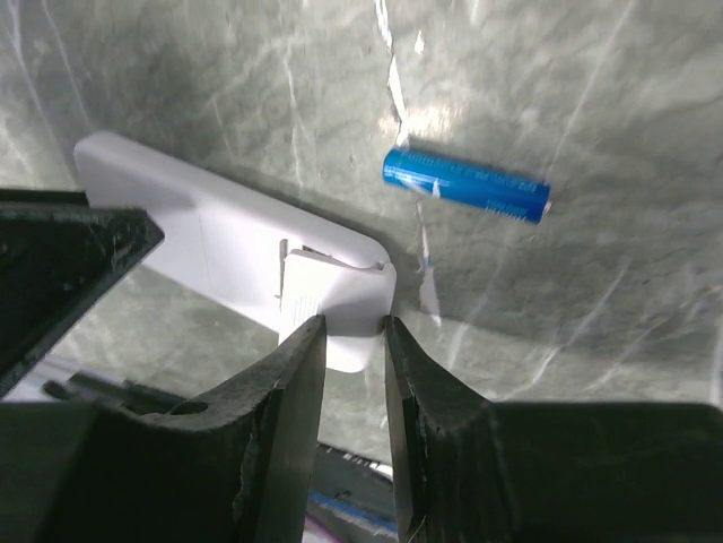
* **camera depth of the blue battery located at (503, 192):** 11 centimetres
